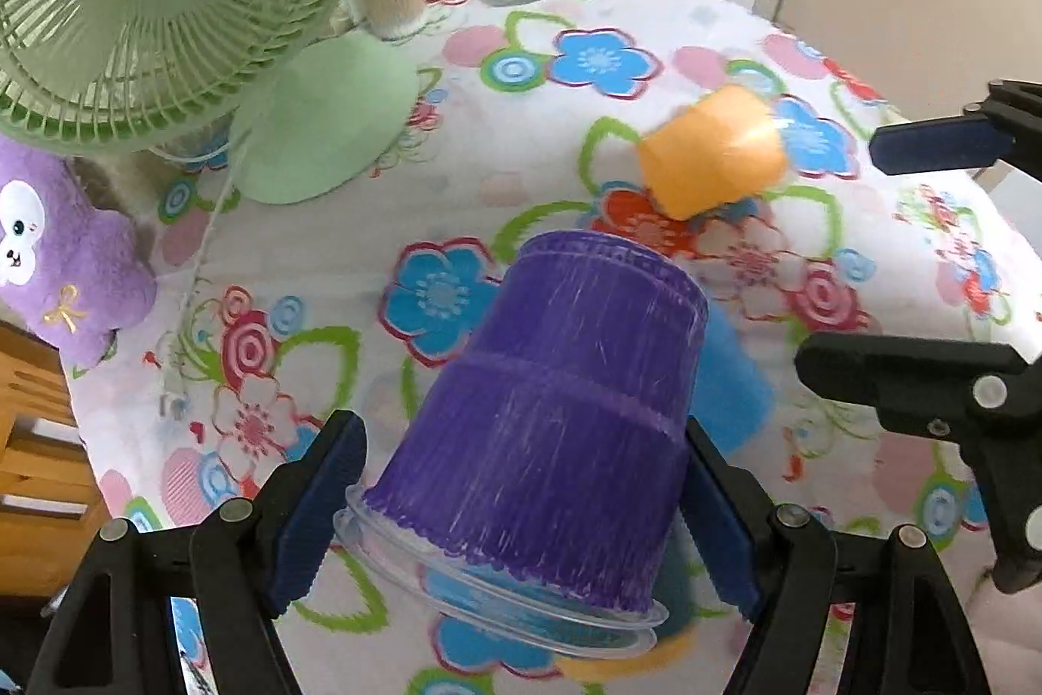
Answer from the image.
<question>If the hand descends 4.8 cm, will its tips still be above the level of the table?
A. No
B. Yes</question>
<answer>B</answer>
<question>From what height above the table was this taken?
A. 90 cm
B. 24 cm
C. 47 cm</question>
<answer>B</answer>
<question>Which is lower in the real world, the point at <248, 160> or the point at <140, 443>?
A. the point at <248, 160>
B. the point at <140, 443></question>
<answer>B</answer>
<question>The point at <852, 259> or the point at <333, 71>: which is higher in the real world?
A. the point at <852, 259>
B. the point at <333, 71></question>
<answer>B</answer>
